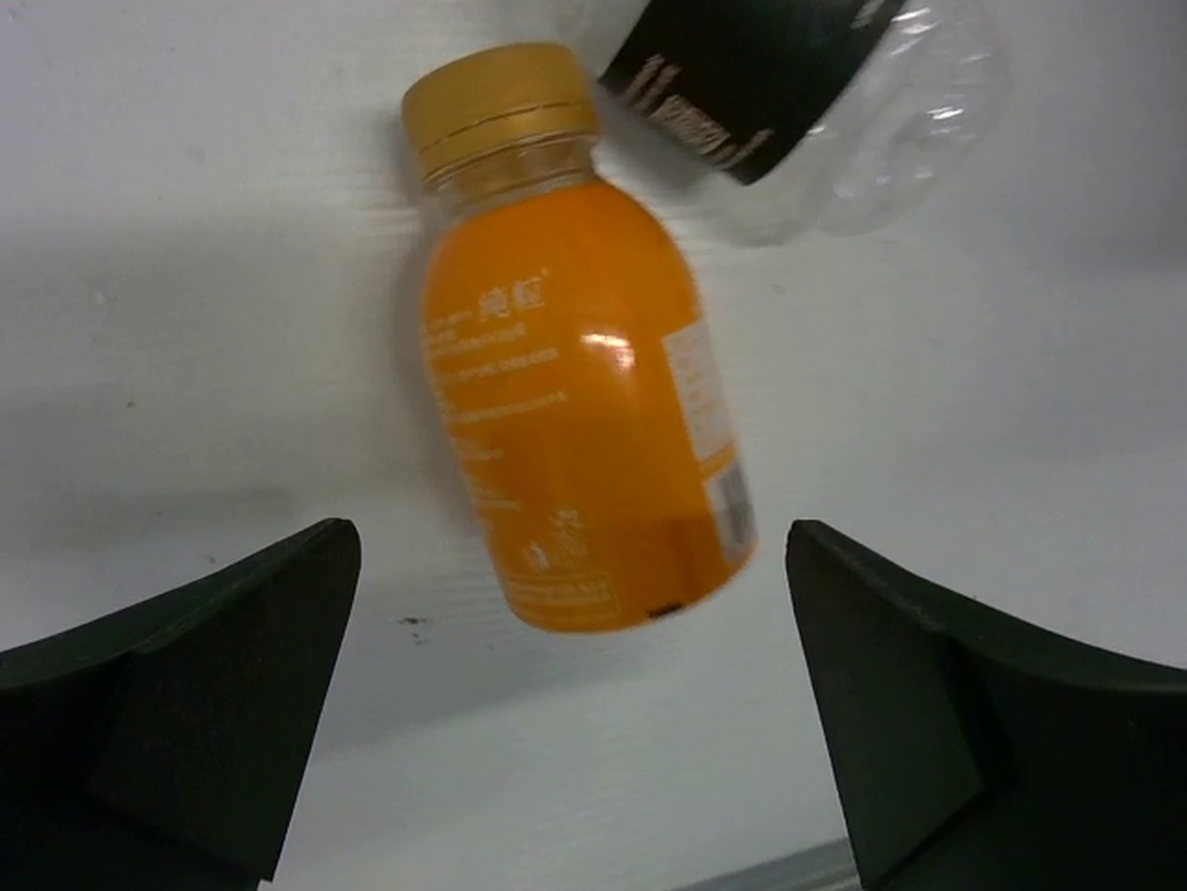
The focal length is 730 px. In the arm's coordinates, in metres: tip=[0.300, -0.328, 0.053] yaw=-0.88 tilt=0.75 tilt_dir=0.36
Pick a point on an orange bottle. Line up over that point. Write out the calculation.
Orange bottle: pixel (575, 427)
Spot straight below the gripper: (569, 535)
Offset right in the image ≈ 0.001 m
Offset up in the image ≈ 0.023 m
Image right, in the arm's axes = (cos(yaw), sin(yaw)) = (cos(-0.88), sin(-0.88)) = (0.637, -0.771)
Image up, in the arm's axes = (-sin(yaw), cos(yaw)) = (0.771, 0.637)
Move = offset right × image right + offset up × image up = 0.001 × (0.637, -0.771) + 0.023 × (0.771, 0.637) = (0.018, 0.014) m
Target = tip + move = (0.300, -0.328) + (0.018, 0.014) = (0.318, -0.314) m
Distance to move = √(0.018² + 0.014²) = 0.023 m
Lined up to begin with (within 0.02 m)? 0.023 ≥ 0.02, so no
